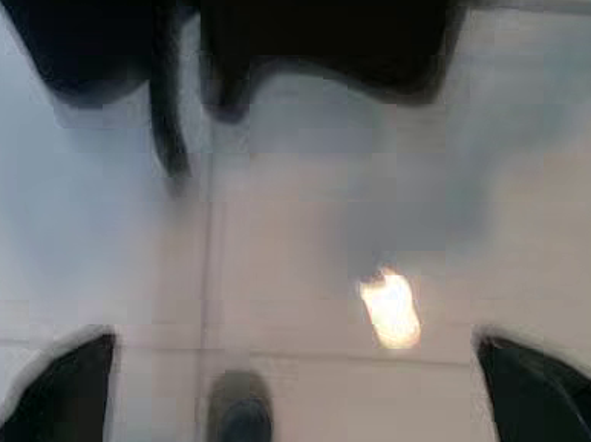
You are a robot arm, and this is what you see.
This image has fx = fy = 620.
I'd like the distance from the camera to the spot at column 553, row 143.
862 mm or so.
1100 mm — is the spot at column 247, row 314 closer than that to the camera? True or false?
True
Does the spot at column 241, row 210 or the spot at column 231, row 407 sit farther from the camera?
My answer is the spot at column 241, row 210.
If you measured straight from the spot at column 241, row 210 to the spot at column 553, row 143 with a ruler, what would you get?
449 mm or so.
